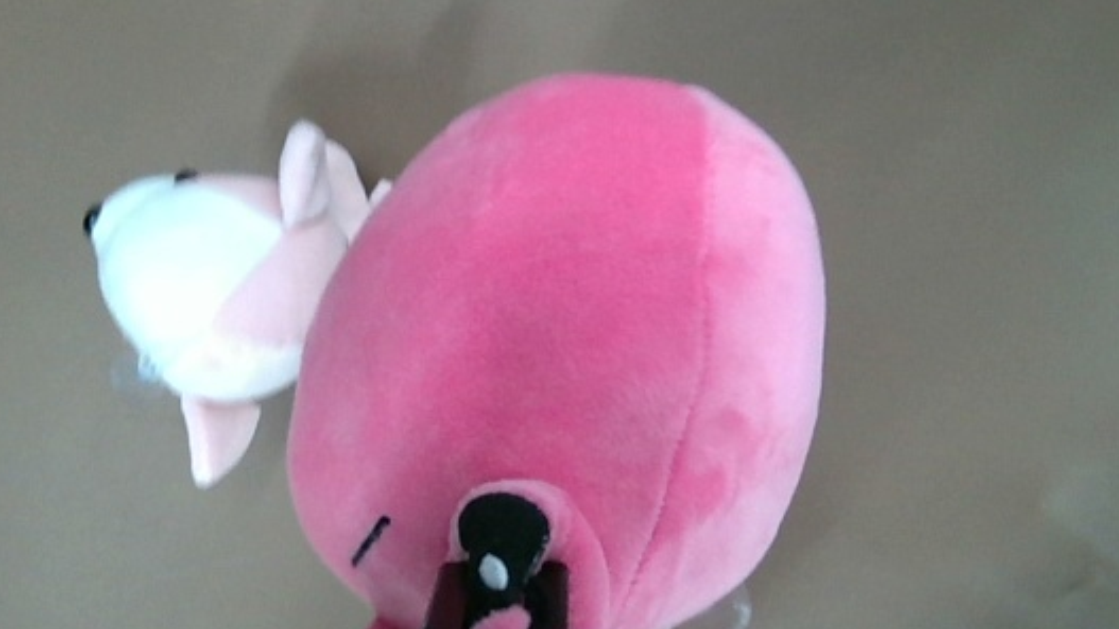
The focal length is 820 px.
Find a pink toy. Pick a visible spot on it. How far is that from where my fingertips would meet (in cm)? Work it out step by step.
Where the fingertips would meet: at (503, 606), depth ≈ 16.4 cm
Pink toy: at (563, 345), depth ≈ 20.4 cm
Forward = object depth - fingertip depth = 20.4 - 16.4 = 4.0 cm
Right of the fingertips ≈ 1.2 cm
Down from the fingertips ≈ -5.0 cm
Distance = √(forward² + right² + down²) = √(4.0² + 1.2² + (-5.0)²) = 6.5 cm
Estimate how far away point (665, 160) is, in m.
0.227
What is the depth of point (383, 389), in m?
0.211
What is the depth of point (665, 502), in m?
0.187
